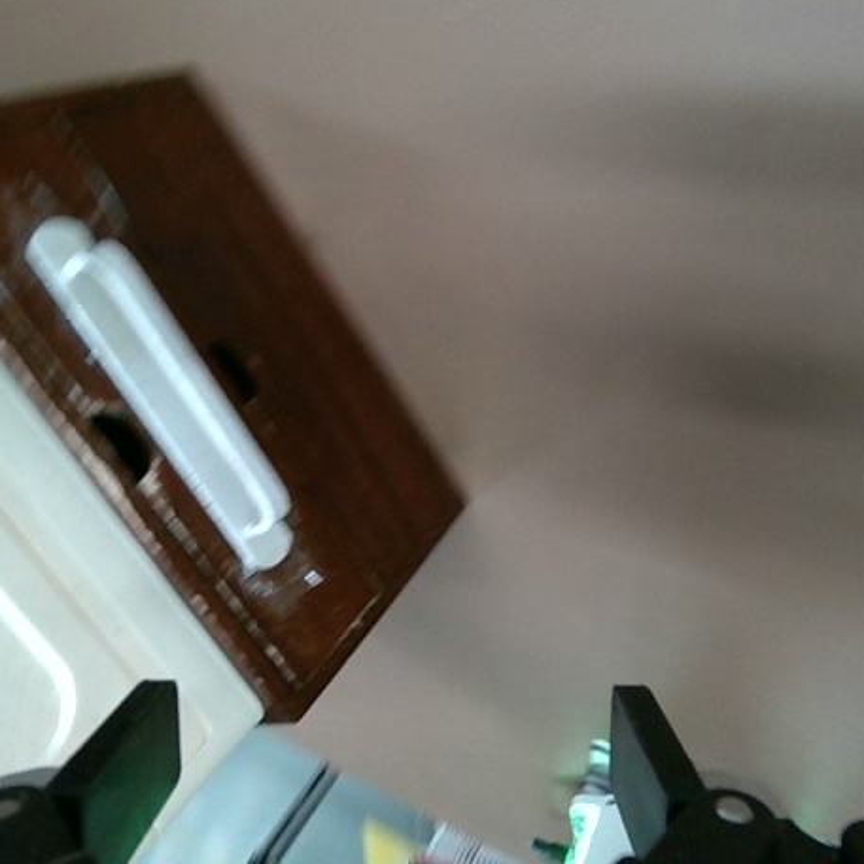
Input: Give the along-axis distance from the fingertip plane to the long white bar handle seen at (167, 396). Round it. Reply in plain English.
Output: 9 in ahead.
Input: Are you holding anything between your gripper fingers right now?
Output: No, nothing.
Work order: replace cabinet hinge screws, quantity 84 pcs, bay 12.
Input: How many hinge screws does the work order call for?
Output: 84 pcs
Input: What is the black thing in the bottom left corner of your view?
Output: It is one of your own gripper fingers.
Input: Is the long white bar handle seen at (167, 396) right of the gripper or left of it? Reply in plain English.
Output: That's left.
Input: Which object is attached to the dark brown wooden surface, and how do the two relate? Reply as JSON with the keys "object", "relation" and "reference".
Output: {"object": "long white bar", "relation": "on", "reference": "dark brown wooden surface"}
